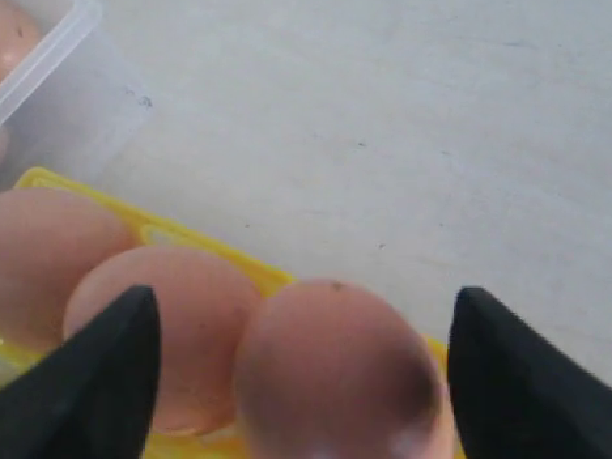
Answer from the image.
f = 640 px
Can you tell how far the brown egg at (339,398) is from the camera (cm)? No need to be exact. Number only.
11
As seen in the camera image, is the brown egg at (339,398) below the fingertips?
yes
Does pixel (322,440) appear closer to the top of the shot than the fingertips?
no
